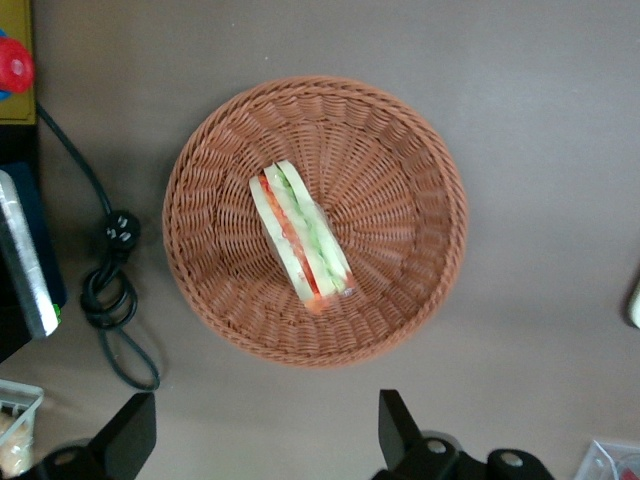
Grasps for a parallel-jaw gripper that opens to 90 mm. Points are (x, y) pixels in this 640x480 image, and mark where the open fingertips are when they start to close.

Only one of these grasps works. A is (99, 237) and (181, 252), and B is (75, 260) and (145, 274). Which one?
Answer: B

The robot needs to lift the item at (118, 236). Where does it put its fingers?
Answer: [[85, 262], [136, 271]]

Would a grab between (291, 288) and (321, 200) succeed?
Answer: No

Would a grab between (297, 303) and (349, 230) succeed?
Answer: Yes

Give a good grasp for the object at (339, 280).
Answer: [[266, 251], [335, 211]]

